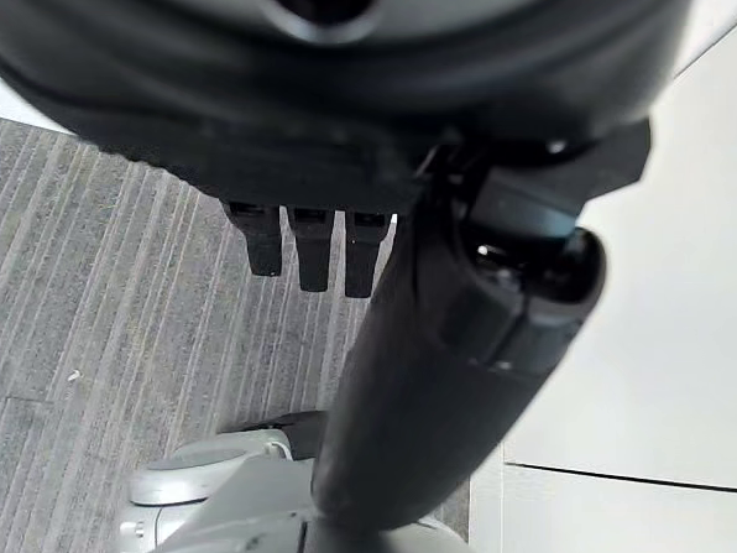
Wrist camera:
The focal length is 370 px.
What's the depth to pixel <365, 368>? 0.067m
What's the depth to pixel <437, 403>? 0.060m
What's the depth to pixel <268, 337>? 0.621m
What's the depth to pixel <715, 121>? 0.382m
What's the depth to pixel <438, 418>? 0.061m
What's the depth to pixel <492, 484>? 0.597m
